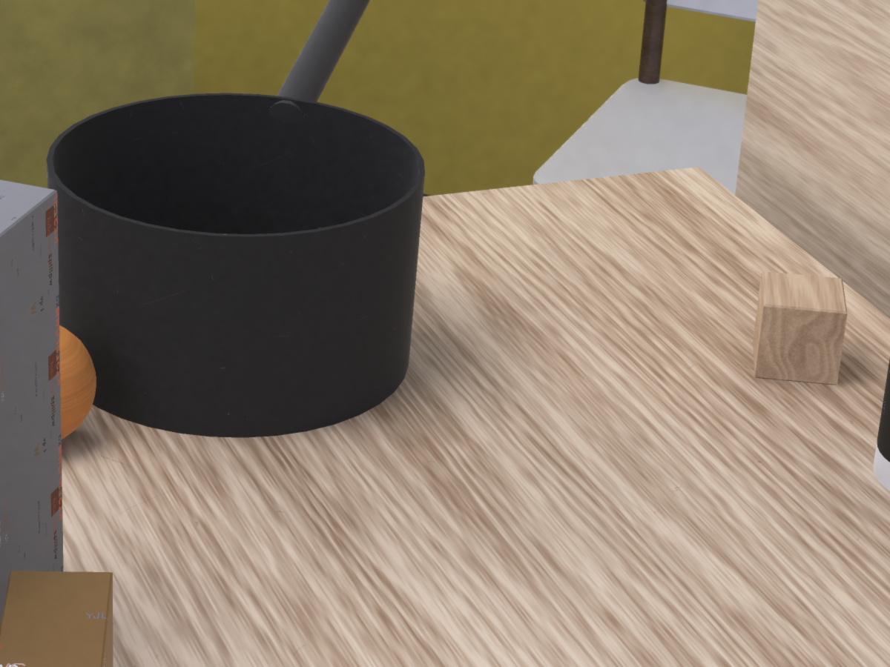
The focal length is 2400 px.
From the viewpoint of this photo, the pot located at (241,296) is 120 cm away.
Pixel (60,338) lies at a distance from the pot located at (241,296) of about 9 cm.
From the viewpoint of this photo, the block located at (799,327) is 132 cm away.
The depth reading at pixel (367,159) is 135 cm.
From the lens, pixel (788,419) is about 129 cm away.
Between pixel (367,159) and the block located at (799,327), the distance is 26 cm.
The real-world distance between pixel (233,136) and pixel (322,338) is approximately 19 cm.
